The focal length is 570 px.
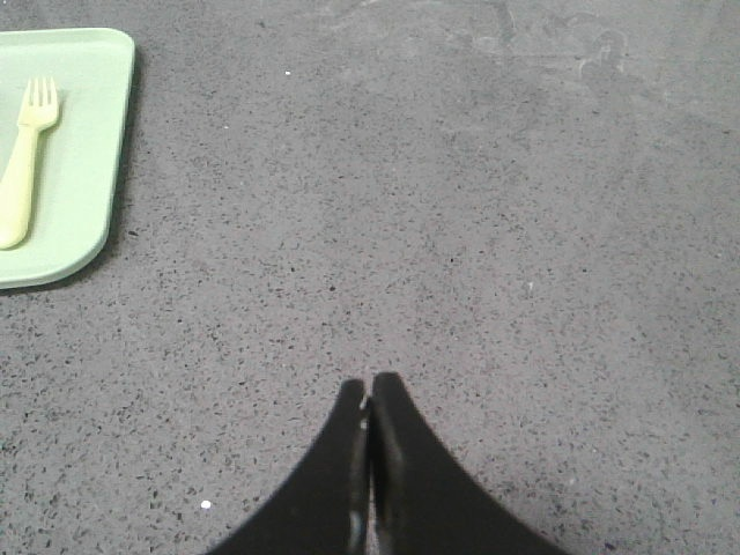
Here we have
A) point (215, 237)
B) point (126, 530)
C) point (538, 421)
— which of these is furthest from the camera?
point (215, 237)

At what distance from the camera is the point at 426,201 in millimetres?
369

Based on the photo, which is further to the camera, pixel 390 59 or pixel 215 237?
pixel 390 59

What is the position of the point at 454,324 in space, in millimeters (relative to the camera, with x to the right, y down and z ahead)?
(48, 33, 307)

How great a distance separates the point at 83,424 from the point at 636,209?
34.0 cm

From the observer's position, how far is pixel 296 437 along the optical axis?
262mm

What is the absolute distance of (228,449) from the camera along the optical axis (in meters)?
0.26

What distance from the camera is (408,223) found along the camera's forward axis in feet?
1.17

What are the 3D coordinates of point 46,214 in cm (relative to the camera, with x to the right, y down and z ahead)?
(-19.3, -3.0, 34.6)

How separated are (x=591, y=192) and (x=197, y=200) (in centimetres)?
25.7

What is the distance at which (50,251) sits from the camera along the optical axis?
32.6 cm

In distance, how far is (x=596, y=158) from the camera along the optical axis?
0.40 meters

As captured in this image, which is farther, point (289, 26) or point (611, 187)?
point (289, 26)

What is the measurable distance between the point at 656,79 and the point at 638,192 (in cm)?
15.2

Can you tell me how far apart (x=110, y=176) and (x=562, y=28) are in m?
0.41

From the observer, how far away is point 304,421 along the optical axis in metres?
0.27

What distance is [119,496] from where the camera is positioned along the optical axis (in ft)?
0.80

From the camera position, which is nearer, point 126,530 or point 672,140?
point 126,530

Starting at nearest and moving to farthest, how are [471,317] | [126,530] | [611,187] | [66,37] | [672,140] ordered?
1. [126,530]
2. [471,317]
3. [611,187]
4. [672,140]
5. [66,37]

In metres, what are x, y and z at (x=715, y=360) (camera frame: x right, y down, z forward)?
(0.181, 0.050, 0.298)

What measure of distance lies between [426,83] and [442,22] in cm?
10.4

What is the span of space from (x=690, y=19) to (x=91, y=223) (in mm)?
557

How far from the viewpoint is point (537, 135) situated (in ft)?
1.37
